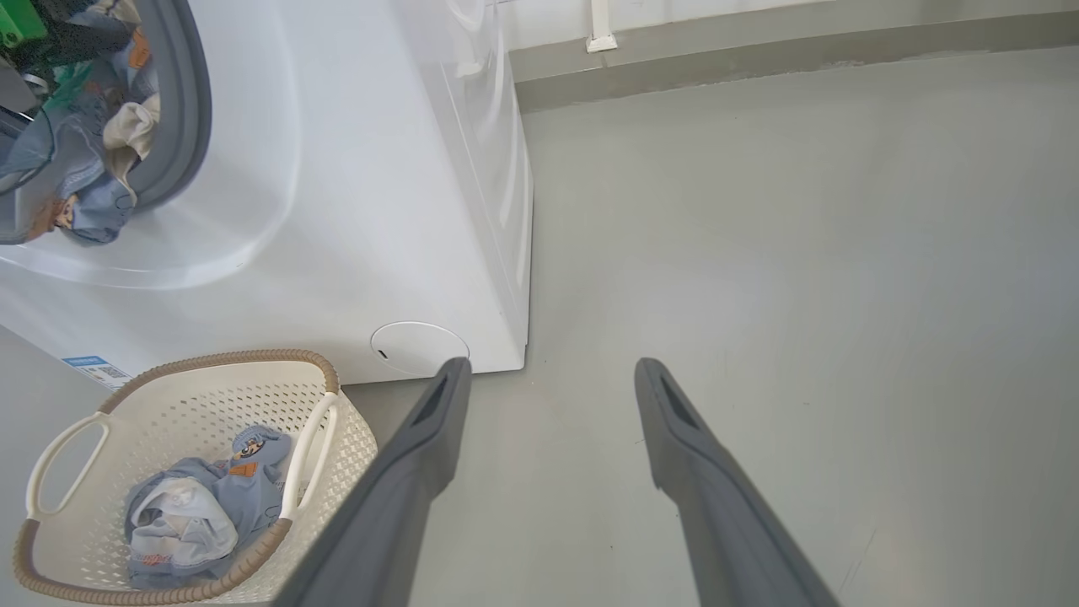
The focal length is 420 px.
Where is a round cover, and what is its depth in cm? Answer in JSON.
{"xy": [420, 347], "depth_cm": 43.8}
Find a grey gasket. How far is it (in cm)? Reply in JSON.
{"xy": [182, 102], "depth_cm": 26.3}
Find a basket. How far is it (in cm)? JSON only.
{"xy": [228, 362], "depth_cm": 42.5}
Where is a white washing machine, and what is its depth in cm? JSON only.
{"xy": [353, 168], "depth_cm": 28.0}
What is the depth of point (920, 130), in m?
0.664
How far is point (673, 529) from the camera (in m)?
0.357
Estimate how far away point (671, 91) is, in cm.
91.1
